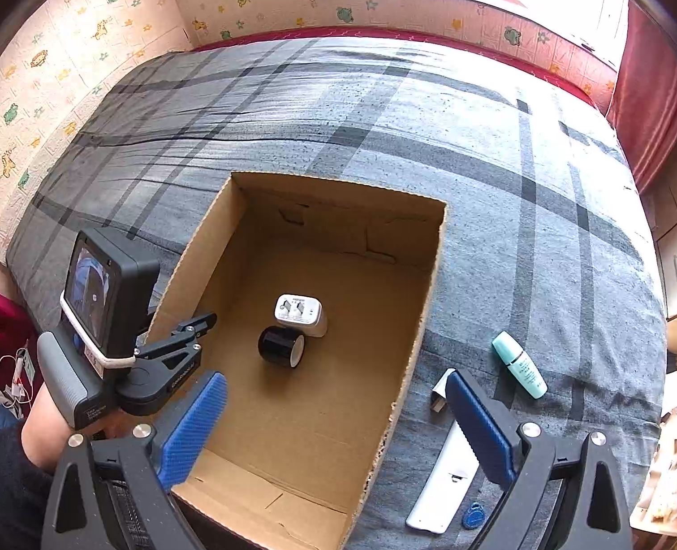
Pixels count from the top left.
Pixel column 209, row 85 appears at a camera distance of 61.9 centimetres.
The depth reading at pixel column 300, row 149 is 42.5 centimetres.
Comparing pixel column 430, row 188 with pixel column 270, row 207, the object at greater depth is pixel column 430, row 188.
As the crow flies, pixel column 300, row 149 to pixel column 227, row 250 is 24.2 centimetres.
